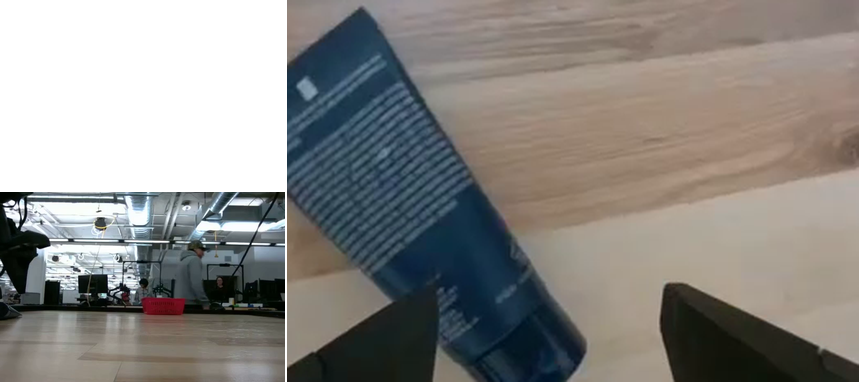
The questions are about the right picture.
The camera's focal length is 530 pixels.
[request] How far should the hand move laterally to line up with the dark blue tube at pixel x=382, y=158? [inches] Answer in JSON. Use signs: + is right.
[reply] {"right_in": -1.5}
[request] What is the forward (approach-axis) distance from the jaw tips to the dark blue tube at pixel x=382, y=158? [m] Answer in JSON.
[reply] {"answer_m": 0.020}
